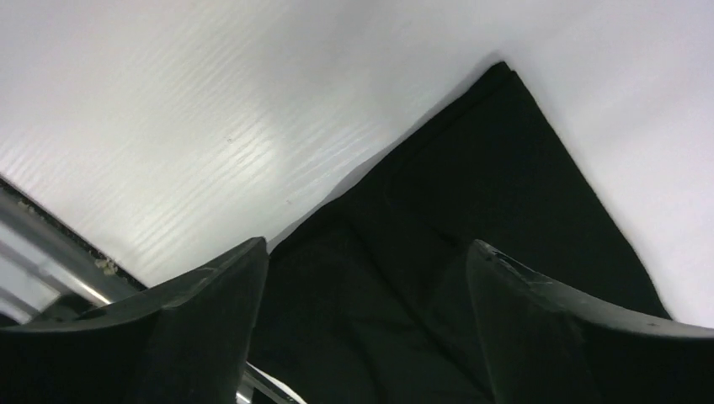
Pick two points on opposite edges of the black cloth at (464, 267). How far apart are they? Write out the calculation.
Actual size ≈ 24.6 cm
Edge pixels: (288, 384), (588, 186)
Apparent size = √((588 - 288)² + (384 - 186)²) = 359 px
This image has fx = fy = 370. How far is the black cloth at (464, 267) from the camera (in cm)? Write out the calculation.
Depth = focal length × actual size / apparent size = 370 × 24.6 / 359 = 25.4 cm
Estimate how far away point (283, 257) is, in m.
0.223
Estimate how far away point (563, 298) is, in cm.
8.6
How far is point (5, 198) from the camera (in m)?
0.200
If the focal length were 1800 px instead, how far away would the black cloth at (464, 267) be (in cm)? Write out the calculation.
Depth = focal length × actual size / apparent size = 1800 × 24.6 / 359 = 123.3 cm
